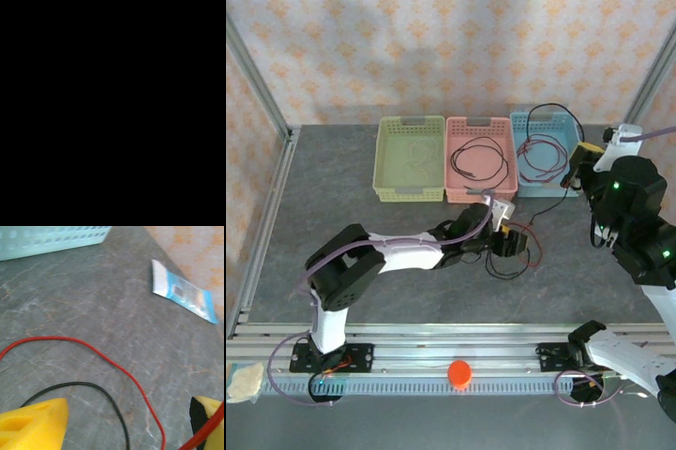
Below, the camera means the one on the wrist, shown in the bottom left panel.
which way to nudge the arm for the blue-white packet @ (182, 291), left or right Right
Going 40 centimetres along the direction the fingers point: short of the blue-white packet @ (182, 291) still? No
